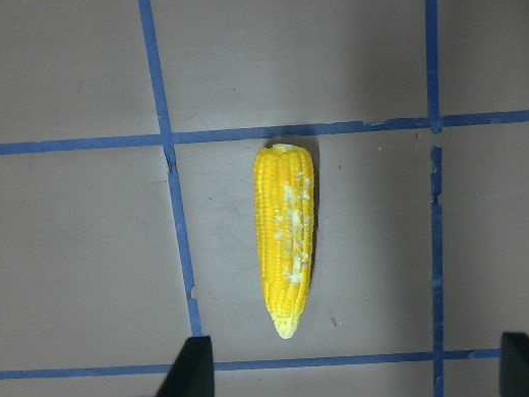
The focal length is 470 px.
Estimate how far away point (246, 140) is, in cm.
40.5
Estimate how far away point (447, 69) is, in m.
0.388
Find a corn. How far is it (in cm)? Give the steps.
Location: (283, 165)
Edge pixels: (257, 241), (312, 241)
Apparent size = 312 - 257 = 55 px
Actual size ≈ 4.6 cm
Distance = focal length * actual size / apparent size = 470 * 4.6 / 55 = 39.3 cm
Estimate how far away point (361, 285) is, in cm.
44.7
